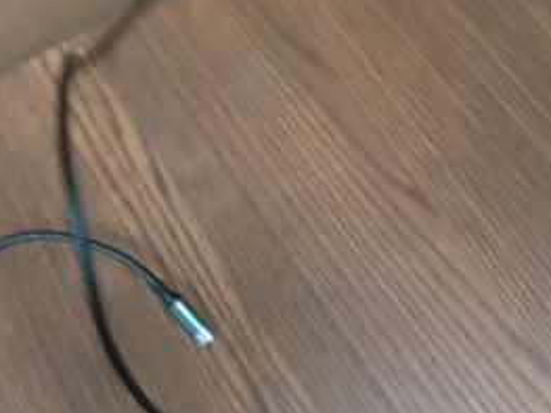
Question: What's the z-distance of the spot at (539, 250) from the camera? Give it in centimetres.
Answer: ~39.9 centimetres

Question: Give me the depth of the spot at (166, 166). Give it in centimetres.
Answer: ~40.8 centimetres

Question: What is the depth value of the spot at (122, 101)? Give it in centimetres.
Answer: ~42.1 centimetres

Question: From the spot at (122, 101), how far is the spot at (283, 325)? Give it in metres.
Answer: ~0.171 metres

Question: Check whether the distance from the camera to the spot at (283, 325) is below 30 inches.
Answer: yes

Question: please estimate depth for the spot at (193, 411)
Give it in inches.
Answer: ~14.2 inches

